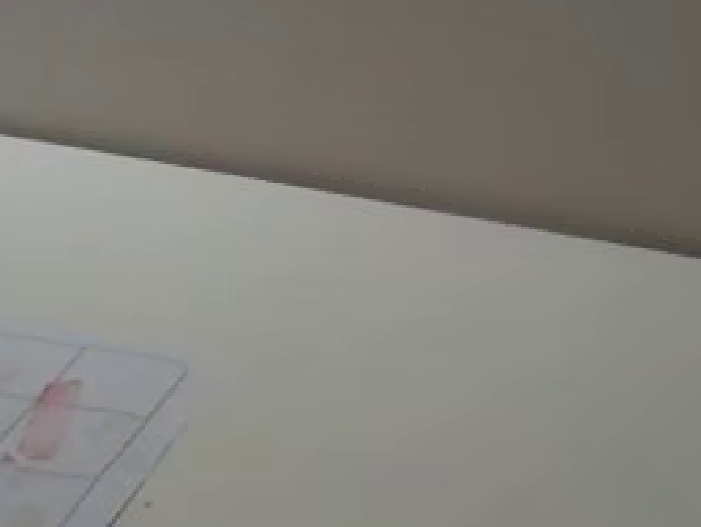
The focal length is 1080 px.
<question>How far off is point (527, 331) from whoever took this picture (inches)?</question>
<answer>15.0 inches</answer>
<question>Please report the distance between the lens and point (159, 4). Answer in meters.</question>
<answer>0.501 meters</answer>
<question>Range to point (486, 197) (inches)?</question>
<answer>19.4 inches</answer>
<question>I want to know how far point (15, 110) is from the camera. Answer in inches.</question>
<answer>21.3 inches</answer>
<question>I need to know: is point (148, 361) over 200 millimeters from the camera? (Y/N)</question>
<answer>Y</answer>
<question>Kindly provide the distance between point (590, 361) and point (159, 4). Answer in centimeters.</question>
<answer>26.2 centimeters</answer>
